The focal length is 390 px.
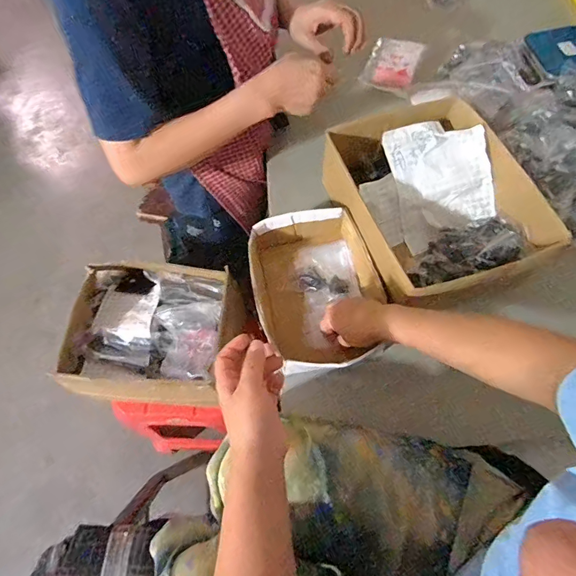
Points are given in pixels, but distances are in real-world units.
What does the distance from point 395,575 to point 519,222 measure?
1.729 ft

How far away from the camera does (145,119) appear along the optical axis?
22.18 inches

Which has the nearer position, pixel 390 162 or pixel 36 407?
pixel 390 162

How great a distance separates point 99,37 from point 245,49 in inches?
8.81

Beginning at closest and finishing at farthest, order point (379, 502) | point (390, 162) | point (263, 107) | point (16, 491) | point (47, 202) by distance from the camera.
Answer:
1. point (379, 502)
2. point (263, 107)
3. point (390, 162)
4. point (16, 491)
5. point (47, 202)

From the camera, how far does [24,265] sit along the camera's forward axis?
205.5cm

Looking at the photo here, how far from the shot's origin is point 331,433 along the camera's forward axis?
0.475 metres

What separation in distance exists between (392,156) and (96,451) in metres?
1.545

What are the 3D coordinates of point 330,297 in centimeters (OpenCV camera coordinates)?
(7.0, 1.6, 64.4)

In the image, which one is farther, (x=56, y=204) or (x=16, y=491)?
(x=56, y=204)

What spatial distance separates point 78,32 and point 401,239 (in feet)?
1.809

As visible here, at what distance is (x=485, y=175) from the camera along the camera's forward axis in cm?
65.5

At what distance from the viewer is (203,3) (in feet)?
1.794

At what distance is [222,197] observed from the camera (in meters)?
0.784

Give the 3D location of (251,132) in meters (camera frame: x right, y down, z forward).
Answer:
(-0.069, -0.295, 0.744)

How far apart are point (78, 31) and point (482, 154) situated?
609 mm

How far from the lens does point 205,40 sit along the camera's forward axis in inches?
22.51

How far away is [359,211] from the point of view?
1.975 feet

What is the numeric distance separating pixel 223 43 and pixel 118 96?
0.180 metres

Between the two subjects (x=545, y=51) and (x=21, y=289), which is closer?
(x=545, y=51)

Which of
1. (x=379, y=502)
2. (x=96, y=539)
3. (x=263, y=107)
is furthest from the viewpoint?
(x=96, y=539)

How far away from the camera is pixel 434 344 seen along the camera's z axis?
47.0cm

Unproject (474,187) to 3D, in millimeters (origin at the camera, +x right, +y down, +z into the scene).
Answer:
(317, -170, 664)
